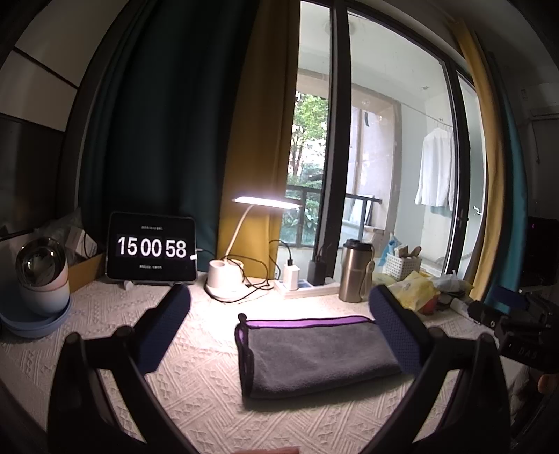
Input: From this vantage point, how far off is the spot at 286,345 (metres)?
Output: Somewhere near 0.323 m.
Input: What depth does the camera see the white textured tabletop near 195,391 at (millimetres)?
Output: Somewhere near 200 mm.
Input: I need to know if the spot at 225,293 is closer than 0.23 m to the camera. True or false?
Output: false
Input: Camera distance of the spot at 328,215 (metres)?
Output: That's 0.739 m.
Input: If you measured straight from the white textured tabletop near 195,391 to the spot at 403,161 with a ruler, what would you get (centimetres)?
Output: Roughly 277.0 cm in a straight line.
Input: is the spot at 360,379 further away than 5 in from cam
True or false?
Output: true
